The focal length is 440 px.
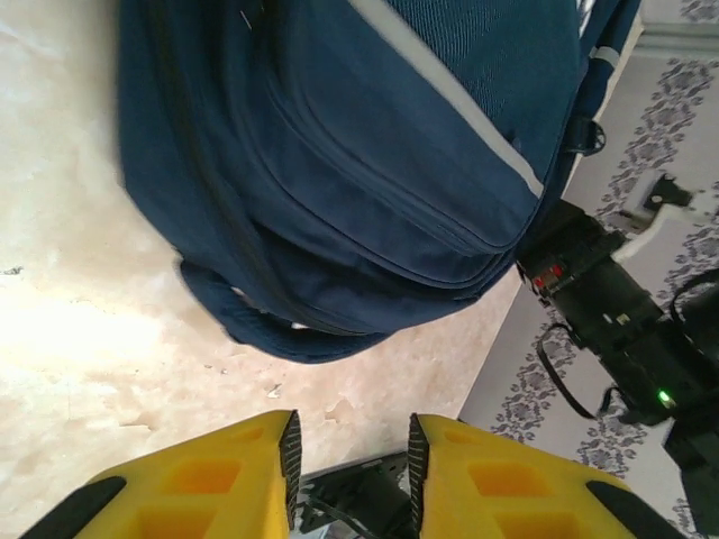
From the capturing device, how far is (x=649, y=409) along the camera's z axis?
0.288 meters

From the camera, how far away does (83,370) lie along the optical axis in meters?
0.243

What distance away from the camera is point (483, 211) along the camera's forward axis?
24.3 cm

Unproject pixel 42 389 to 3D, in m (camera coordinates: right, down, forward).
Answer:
(-0.164, 0.061, 0.230)

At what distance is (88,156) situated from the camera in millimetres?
205

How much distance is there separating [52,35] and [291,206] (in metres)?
0.120

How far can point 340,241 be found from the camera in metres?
0.208

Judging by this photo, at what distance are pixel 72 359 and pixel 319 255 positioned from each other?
5.81 inches

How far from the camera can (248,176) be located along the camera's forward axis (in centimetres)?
17.6

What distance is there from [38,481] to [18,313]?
0.353 feet

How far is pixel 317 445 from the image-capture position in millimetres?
450

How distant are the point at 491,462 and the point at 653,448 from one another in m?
0.734

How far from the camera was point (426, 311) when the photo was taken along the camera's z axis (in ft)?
0.912

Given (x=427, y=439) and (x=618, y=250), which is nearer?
(x=427, y=439)

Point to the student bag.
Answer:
(370, 158)

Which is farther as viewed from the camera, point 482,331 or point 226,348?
point 482,331

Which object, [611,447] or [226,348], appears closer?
[226,348]

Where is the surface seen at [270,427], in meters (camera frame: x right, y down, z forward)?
(-0.015, 0.029, 0.082)
